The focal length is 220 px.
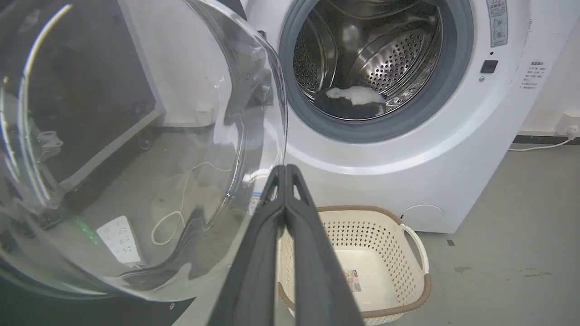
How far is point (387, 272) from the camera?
556 millimetres

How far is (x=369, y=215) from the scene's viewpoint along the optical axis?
22.11 inches

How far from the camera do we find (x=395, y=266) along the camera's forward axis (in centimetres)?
52.9

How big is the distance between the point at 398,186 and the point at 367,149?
5.00 inches

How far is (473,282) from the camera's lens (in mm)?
535

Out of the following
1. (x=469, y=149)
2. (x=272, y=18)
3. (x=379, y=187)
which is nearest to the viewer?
(x=272, y=18)

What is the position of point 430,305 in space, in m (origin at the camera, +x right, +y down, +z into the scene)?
(0.335, 0.345, 0.503)

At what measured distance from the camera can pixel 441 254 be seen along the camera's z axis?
0.599 m

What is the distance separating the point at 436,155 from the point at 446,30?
245 mm

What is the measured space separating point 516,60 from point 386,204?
1.276 feet

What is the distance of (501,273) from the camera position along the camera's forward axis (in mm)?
543

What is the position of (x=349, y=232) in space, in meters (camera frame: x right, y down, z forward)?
(0.168, 0.203, 0.601)

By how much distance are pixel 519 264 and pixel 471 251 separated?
0.118 m

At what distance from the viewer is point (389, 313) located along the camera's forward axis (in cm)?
37.2

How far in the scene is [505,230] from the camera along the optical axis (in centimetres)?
63.8

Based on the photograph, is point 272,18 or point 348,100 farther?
point 348,100

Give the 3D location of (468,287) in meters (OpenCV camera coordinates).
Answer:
(0.449, 0.319, 0.526)

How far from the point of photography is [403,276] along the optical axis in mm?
486

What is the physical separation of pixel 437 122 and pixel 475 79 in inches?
3.81

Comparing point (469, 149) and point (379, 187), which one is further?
point (379, 187)

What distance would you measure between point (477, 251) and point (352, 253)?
353mm

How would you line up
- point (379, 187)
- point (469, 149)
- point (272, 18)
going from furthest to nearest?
point (379, 187) → point (469, 149) → point (272, 18)

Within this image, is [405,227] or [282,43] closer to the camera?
[282,43]
